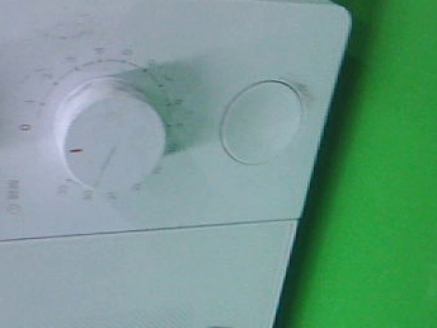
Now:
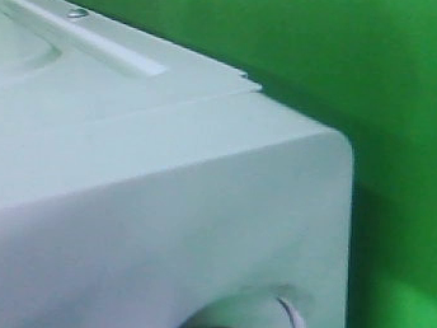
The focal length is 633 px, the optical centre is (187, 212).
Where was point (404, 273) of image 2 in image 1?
[358, 95]
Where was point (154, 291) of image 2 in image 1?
[238, 59]
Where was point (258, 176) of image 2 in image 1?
[297, 17]
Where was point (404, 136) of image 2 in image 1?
[372, 21]
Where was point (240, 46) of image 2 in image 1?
out of view
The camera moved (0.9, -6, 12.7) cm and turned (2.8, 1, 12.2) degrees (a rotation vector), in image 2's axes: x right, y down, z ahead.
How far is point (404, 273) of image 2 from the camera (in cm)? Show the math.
In image 1: (358, 95)
Lens distortion: small
Corrected for the turn = (358, 95) rotated by (-2.8, -1, -12.2) degrees = (320, 95)
Disparity in y = 95 − 273 = -178 px
Pixels from centre = 95 − 212 = -117 px
Depth = (focal length × move down − pixels from centre × move ahead) / disparity = (633 × (-6) − (-117) × 12.7) / (-178) = (-3798 − (-1485.9)) / (-178) = -2312.1 / (-178) = 13.0 cm
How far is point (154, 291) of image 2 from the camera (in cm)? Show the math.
In image 1: (238, 59)
Lens distortion: small
Corrected for the turn = (238, 59) rotated by (-2.8, -1, -12.2) degrees = (197, 85)
Disparity in y = 85 − 291 = -206 px
Pixels from centre = 85 − 212 = -127 px
Depth = (focal length × move down − pixels from centre × move ahead) / disparity = (633 × (-6) − (-127) × 12.7) / (-206) = (-3798 − (-1612.9)) / (-206) = -2185.1 / (-206) = 10.6 cm
